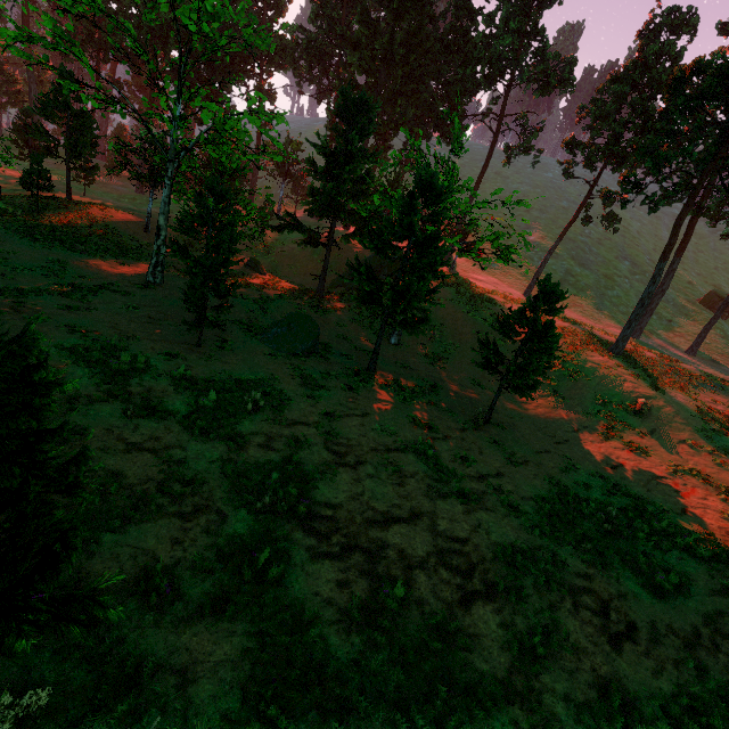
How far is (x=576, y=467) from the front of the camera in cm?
1383

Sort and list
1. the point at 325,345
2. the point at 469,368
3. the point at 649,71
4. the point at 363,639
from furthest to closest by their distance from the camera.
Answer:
the point at 649,71
the point at 469,368
the point at 325,345
the point at 363,639

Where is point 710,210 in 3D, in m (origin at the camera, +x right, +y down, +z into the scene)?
(26.47, -11.82, 27.91)

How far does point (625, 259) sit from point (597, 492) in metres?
58.4

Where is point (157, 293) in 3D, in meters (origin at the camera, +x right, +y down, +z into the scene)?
(-10.32, -3.55, 18.19)

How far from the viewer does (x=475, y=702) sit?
204 inches

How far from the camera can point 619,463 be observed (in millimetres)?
14578

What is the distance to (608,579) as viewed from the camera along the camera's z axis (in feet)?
28.3

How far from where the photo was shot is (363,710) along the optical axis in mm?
4754

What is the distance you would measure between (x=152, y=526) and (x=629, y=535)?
1180 centimetres

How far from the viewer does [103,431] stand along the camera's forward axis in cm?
840

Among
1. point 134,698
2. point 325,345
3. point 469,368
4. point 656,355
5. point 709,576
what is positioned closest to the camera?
point 134,698

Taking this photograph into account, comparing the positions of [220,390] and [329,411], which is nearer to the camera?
[220,390]

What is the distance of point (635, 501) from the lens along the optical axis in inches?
460

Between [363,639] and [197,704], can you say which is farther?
[363,639]

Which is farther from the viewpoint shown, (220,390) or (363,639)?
(220,390)

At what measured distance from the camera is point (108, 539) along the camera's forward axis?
240 inches

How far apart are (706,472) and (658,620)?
9686mm

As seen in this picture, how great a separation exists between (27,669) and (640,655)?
9.74 meters

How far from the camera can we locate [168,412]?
32.0ft

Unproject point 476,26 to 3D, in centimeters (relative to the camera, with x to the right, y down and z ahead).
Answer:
(1096, -3298, 3559)

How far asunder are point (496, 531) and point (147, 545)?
7556 millimetres

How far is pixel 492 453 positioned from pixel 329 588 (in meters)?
8.32
